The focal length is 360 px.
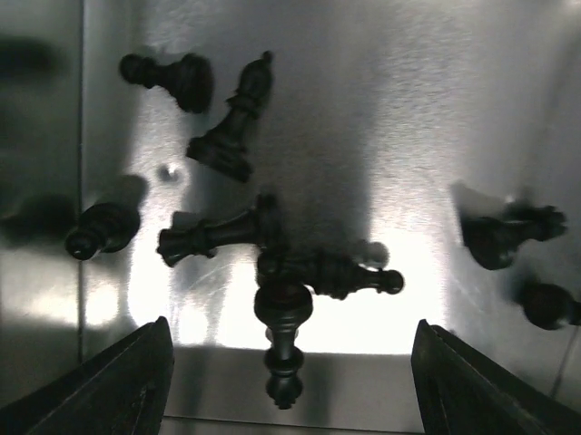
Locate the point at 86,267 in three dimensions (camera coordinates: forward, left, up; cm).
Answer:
(11.6, 6.8, -1.6)

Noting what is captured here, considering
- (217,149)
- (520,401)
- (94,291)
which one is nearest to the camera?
(520,401)

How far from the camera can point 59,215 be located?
4.32 inches

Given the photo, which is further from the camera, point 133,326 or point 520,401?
point 133,326

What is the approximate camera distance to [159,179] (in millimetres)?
112

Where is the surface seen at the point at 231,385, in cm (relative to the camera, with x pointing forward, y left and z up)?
(13.5, 2.3, -6.3)

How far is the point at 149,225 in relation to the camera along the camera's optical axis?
0.115m

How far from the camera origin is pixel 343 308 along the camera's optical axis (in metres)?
0.128

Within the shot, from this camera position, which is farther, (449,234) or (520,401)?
(449,234)

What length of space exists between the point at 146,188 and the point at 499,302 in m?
0.130

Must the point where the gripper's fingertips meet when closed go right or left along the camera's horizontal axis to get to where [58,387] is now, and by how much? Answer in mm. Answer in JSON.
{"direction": "left", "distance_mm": 40}

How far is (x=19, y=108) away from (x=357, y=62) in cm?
10.0

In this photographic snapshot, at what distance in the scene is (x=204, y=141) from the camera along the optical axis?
0.098 meters

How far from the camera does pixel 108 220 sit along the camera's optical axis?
105 millimetres

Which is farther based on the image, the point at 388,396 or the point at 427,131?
the point at 388,396

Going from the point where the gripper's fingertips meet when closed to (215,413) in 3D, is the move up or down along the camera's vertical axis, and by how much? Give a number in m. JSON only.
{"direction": "down", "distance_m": 0.041}

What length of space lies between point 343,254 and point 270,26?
75mm

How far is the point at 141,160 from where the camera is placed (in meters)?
0.110

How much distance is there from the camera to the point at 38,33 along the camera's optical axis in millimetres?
98

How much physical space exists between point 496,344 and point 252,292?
95 mm

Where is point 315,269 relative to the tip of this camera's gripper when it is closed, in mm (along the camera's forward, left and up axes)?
(14, -7, 18)

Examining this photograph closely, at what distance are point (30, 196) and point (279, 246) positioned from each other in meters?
0.078

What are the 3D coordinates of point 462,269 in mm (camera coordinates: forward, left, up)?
(127, -61, -18)

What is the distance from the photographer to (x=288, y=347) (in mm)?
115

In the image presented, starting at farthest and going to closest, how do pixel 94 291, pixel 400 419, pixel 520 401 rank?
pixel 400 419 > pixel 94 291 > pixel 520 401

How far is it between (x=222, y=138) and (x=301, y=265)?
4.4cm

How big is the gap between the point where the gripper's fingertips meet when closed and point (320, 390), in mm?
54
